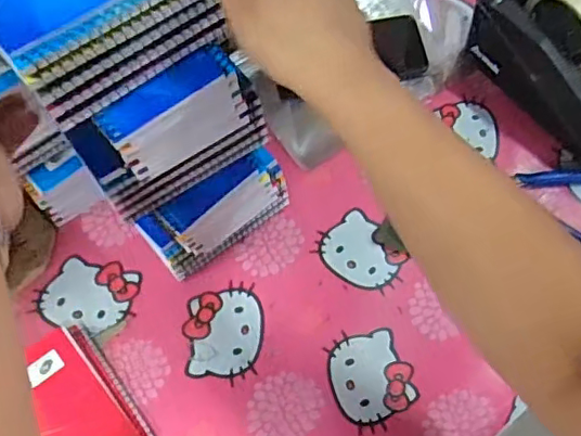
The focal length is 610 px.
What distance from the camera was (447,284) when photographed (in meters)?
0.357

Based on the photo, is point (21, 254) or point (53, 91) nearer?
point (53, 91)

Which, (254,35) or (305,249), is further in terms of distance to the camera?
(305,249)

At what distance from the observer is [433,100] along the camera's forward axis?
25.47 inches

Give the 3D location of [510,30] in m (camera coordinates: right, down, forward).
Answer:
(0.217, -0.184, 0.593)

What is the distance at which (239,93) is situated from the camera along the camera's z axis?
0.433m

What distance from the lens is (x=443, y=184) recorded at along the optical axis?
0.343 metres

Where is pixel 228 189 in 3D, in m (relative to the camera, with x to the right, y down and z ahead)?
(-0.050, -0.023, 0.523)

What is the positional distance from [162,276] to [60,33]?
0.941 feet

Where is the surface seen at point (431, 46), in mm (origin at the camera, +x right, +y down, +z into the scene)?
(156, -187, 670)

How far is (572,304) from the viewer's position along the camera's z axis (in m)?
0.310

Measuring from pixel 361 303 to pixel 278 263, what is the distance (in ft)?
0.295

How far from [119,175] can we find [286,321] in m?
0.205

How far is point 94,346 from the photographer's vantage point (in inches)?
22.36

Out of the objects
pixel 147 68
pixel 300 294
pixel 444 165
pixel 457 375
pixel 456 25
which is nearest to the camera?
pixel 444 165

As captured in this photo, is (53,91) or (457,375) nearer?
(53,91)

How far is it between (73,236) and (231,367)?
204 millimetres

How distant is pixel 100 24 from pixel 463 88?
1.348ft

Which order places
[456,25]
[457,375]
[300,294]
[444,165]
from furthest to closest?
1. [456,25]
2. [300,294]
3. [457,375]
4. [444,165]

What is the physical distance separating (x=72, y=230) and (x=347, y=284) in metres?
0.272

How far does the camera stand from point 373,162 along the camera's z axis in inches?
14.14

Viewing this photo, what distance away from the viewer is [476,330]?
13.78 inches

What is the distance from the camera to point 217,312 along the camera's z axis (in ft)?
1.888
